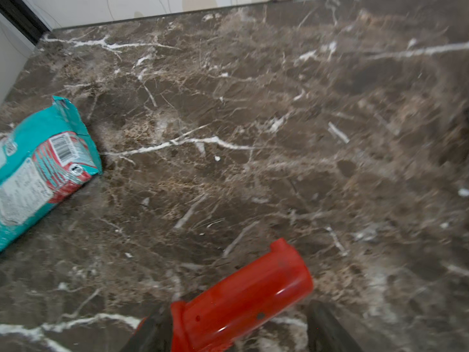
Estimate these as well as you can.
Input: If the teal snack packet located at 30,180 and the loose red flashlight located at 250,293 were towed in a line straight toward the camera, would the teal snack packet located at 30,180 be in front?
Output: No.
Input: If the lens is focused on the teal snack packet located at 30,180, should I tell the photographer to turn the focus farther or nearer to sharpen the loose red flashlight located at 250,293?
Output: Nearer.
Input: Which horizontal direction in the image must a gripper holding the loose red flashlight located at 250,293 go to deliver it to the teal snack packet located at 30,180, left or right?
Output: Left.
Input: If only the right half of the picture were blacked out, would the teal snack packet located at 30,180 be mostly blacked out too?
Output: No.
